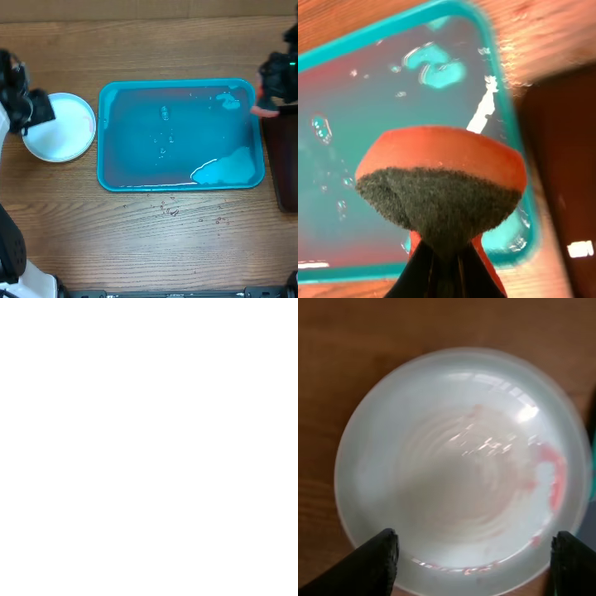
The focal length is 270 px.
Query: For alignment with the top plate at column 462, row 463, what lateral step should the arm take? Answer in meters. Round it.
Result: 0.01 meters to the left
